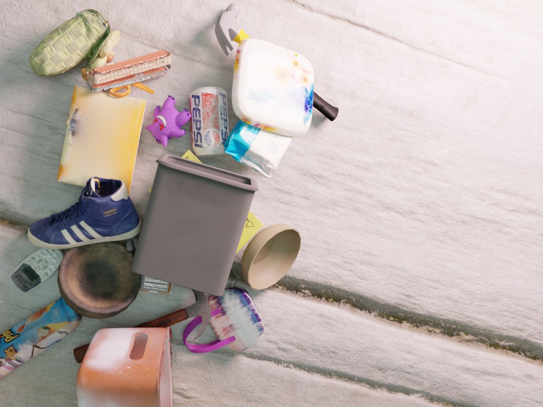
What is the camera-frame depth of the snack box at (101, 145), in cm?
105.1
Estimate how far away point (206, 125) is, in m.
1.039
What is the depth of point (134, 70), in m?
1.007
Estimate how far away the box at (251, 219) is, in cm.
108.2
